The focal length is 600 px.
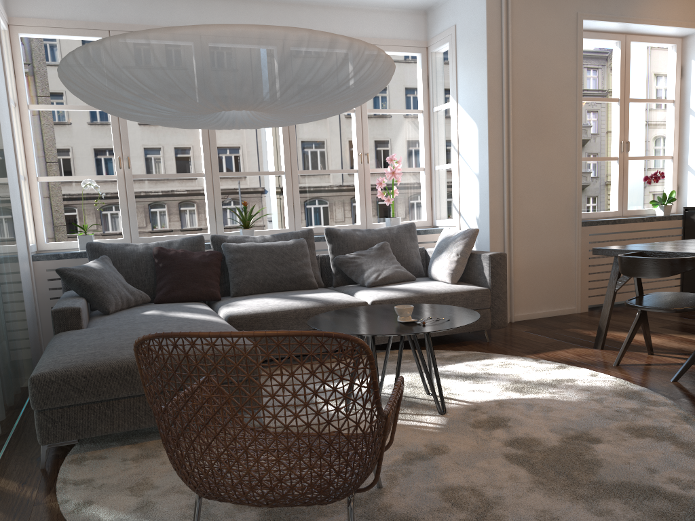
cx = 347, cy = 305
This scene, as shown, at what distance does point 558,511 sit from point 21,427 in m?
2.60

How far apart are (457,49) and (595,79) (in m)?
56.9

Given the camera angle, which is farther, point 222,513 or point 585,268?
point 585,268

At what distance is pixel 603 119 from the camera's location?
54.8 meters

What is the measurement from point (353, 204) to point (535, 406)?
52.3 metres

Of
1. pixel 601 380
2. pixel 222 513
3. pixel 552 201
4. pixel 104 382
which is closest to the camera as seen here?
pixel 222 513

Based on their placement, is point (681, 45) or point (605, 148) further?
point (605, 148)

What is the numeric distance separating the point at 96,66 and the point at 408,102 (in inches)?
2120

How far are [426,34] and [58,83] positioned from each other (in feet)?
194

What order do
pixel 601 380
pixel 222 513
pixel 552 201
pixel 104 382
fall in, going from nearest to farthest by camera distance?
pixel 222 513 < pixel 104 382 < pixel 601 380 < pixel 552 201

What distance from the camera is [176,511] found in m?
2.05

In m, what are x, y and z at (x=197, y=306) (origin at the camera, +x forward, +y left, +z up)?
(3.94, 0.98, -0.01)

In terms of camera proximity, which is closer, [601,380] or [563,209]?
[601,380]

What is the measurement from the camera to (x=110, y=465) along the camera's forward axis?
8.17 feet

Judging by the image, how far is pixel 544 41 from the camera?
4920 mm

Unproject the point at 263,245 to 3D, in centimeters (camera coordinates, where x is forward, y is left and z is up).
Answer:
(450, 63, 45)

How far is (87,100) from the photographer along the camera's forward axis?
2.54 m

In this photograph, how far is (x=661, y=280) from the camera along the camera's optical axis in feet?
18.9

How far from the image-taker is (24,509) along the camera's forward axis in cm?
216

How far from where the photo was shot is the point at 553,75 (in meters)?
4.99

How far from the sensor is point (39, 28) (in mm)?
4443

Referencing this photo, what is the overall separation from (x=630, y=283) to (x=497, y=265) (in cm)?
196

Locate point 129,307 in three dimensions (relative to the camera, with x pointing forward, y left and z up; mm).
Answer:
(3987, 1449, -13)
